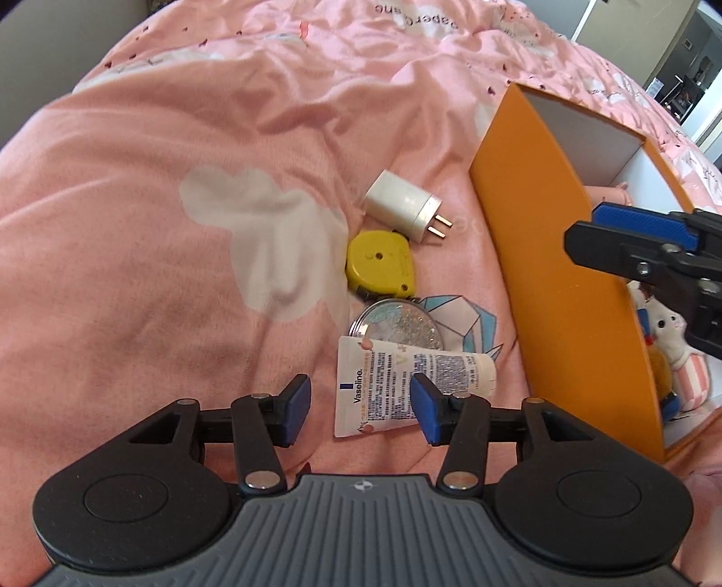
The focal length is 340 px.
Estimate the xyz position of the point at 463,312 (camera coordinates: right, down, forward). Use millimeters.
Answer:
(76, 8, 249)

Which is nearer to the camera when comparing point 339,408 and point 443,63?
point 339,408

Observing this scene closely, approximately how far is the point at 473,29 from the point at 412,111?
17.99 inches

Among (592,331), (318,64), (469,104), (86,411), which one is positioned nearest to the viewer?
(86,411)

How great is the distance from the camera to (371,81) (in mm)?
270

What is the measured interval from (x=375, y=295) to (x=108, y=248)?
17.5 centimetres

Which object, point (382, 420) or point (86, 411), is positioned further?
point (382, 420)

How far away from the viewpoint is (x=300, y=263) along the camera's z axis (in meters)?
0.20

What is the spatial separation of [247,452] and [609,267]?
0.447 feet

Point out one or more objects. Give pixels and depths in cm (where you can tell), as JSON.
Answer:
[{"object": "pink duvet", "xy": [158, 180], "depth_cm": 15.4}, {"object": "Vaseline tube", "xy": [406, 384]}, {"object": "pink bed", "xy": [158, 249], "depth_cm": 12.5}]

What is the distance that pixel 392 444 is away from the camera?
0.665ft

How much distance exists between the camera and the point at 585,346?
0.17m

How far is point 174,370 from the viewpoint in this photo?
115mm

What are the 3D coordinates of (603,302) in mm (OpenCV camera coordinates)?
(137, 0, 157)

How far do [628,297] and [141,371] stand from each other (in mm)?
225

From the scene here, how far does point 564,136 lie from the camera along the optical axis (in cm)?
27.4

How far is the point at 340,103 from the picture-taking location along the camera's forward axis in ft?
0.82

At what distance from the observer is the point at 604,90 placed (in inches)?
22.00
